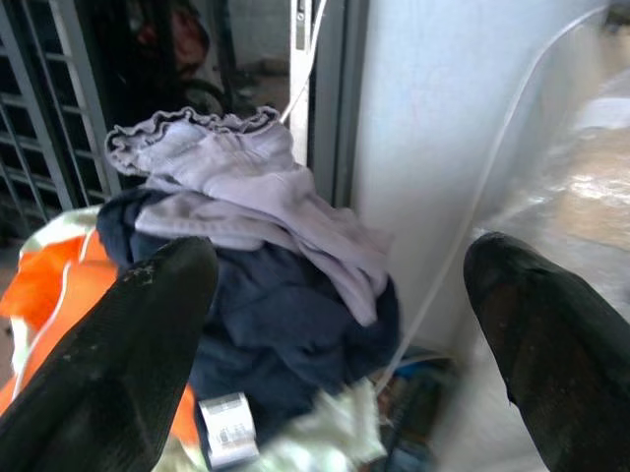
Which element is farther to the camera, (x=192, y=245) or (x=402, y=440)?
(x=402, y=440)

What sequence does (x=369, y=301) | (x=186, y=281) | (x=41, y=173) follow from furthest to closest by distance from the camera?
(x=41, y=173), (x=369, y=301), (x=186, y=281)

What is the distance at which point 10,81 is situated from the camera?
1017 mm

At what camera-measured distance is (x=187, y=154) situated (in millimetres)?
327

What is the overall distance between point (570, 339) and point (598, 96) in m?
0.290

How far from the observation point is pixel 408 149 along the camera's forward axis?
82.7 cm

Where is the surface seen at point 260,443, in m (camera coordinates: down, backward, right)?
(0.154, -0.292, -0.044)

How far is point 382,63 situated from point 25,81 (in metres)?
0.884

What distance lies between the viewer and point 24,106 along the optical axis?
3.379 feet

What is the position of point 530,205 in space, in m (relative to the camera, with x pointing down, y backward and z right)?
(-0.022, -0.277, 0.146)

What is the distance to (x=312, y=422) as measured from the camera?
1.029ft

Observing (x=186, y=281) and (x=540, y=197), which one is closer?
(x=186, y=281)

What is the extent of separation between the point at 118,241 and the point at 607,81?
1.258 ft

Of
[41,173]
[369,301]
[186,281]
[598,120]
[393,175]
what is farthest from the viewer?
[41,173]

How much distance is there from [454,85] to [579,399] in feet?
2.517

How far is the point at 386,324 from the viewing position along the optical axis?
15.01 inches

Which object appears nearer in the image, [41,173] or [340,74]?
[340,74]

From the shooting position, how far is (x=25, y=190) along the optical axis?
3.909 ft

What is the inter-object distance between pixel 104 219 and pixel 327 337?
20.0 cm

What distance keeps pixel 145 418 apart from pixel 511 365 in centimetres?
7.1

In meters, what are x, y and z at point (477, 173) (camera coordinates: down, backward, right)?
(-0.126, -0.797, 0.316)

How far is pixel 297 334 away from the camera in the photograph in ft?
0.955

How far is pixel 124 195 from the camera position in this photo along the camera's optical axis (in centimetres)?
33.5
